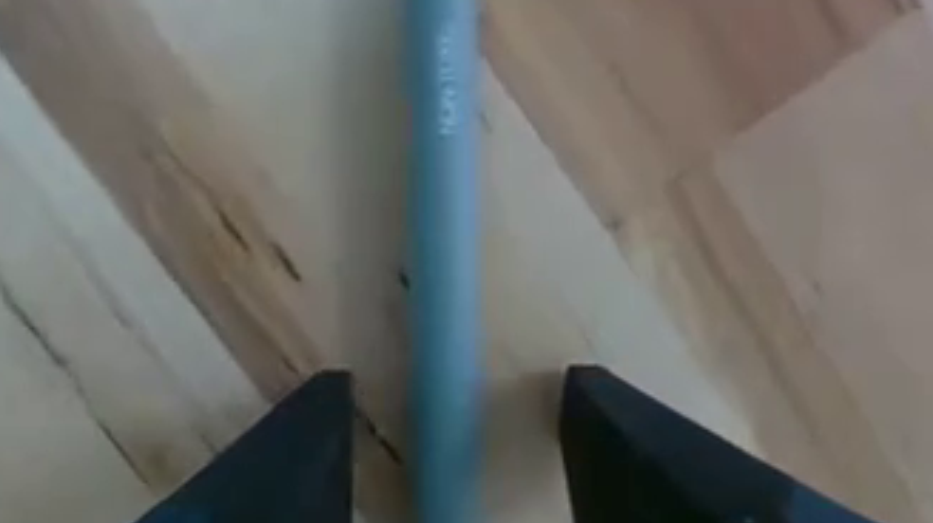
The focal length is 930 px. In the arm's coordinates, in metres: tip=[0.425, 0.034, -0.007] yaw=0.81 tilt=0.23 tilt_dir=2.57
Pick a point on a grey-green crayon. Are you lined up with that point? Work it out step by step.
Grey-green crayon: at (436, 223)
Going straight down, the gripper lands at: (473, 408)
Gap right in the picture ≈ -0.005 m
Gap up in the picture ≈ 0.023 m
Picture right, in the arm's axes = (cos(yaw), sin(yaw)) = (cos(0.81), sin(0.81)) = (0.689, 0.724)
Picture up, in the arm's axes = (-sin(yaw), cos(yaw)) = (-0.724, 0.689)
Move = gap right × picture right + gap up × picture up = -0.005 × (0.689, 0.724) + 0.023 × (-0.724, 0.689) = (-0.020, 0.012) m
Goal = tip + move = (0.425, 0.034) + (-0.020, 0.012) = (0.405, 0.046) m
Distance to move = √((-0.020)² + 0.012²) = 0.023 m
Lined up (within 0.02 m)? 0.023 ≥ 0.02, so no
